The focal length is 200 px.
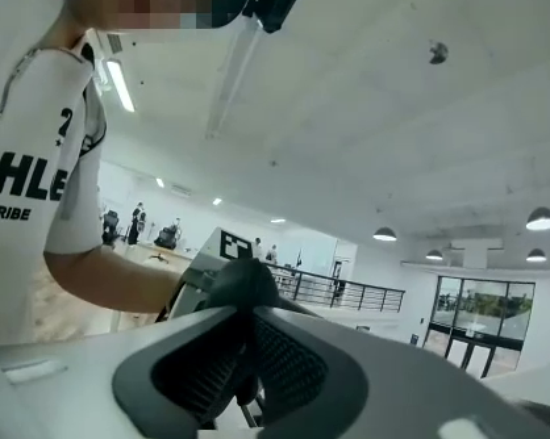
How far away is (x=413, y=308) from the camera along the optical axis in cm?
585.6

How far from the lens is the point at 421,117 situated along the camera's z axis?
7.868 feet

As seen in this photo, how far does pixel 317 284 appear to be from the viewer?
5.705 metres

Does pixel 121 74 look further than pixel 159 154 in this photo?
No

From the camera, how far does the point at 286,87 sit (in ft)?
8.381

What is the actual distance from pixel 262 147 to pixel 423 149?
3.120m

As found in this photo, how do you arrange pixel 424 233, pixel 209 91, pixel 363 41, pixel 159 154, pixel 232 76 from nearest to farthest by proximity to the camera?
1. pixel 363 41
2. pixel 232 76
3. pixel 209 91
4. pixel 159 154
5. pixel 424 233

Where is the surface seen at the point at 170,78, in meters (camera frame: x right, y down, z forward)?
(-1.605, -2.258, 2.452)

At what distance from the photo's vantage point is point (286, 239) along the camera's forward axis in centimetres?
641.6

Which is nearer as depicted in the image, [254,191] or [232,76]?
[232,76]

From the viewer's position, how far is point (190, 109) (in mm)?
3173

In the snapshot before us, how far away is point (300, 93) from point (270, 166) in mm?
2028

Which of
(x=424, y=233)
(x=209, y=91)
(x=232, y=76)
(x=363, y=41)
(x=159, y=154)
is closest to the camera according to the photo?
(x=363, y=41)

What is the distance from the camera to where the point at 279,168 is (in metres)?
4.547

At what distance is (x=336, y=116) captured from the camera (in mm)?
2883

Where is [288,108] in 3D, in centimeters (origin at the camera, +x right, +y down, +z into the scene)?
(25.5, -178.3, 294.8)

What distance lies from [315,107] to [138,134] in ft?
12.715

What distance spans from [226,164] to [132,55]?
9.352 feet

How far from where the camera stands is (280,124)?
335.4 centimetres

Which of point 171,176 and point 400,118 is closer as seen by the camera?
point 400,118

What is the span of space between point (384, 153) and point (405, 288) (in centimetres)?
524.2

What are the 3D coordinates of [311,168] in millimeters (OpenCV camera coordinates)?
(856, -1175, 4556)

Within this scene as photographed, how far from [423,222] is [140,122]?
7916mm
